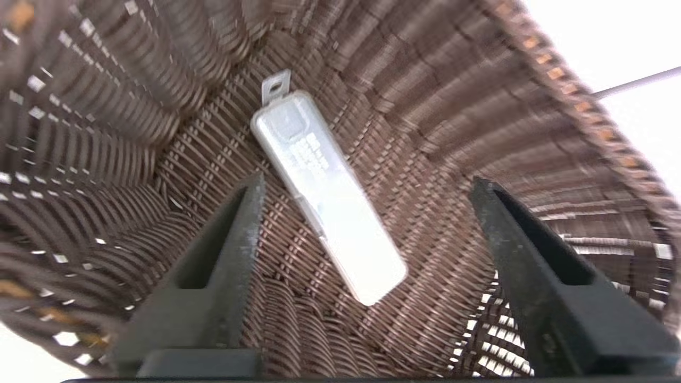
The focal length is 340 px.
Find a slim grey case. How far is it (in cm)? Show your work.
Position in the image: (327, 196)
Endpoints: (263, 82), (386, 294)
Apparent size = √((386 − 263)² + (294 − 82)²) = 245 px
Physical size ≈ 13.8 cm
Distance = focal length × physical size / apparent size = 340 × 13.8 / 245 = 19.2 cm
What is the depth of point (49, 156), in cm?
11.2
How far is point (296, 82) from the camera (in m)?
0.210
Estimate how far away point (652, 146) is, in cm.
17.8
